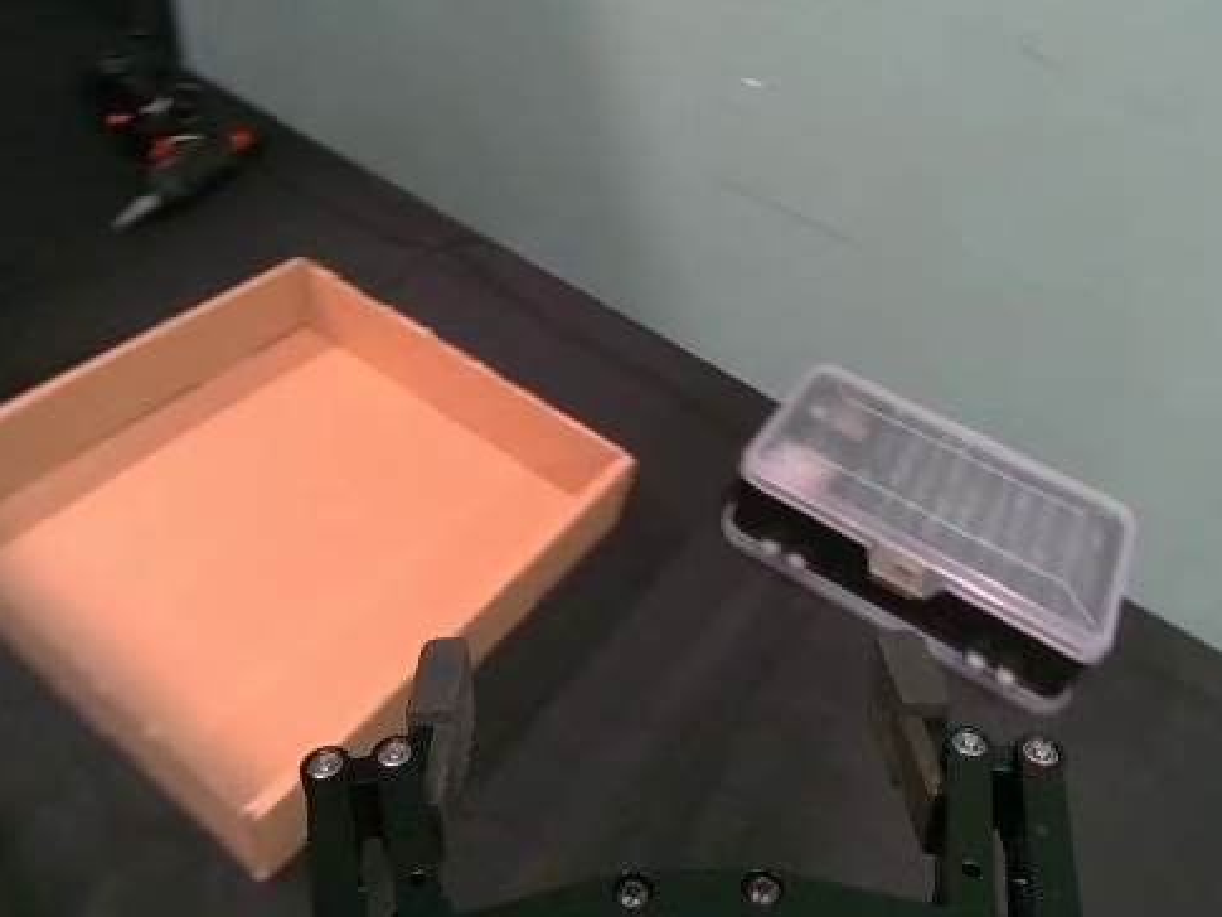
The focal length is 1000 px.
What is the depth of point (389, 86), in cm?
102.6
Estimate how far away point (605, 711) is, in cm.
36.9
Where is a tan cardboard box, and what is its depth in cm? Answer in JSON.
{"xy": [222, 530], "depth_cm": 40.3}
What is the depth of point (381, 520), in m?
0.421
